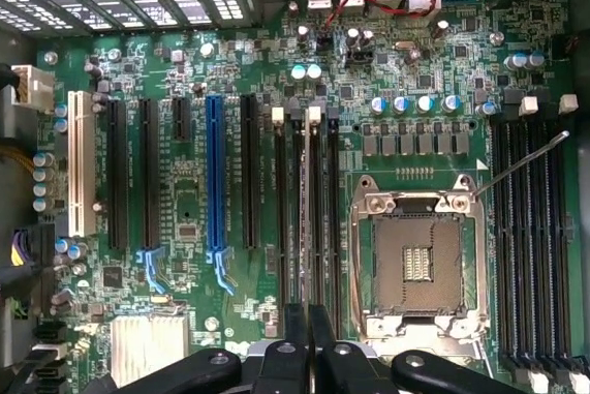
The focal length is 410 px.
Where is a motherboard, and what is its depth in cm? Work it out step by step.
Location: (236, 174)
Edges: (37, 211), (575, 187)
Span in pixels = √((575 − 37)² + (211 − 187)²) = 539 px
Physical span ≈ 31.8 cm
Distance = focal length × physical span / span in pixels = 410 × 31.8 / 539 = 24.2 cm
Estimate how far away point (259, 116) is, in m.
0.245
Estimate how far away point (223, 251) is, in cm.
23.5
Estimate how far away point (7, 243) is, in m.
0.237
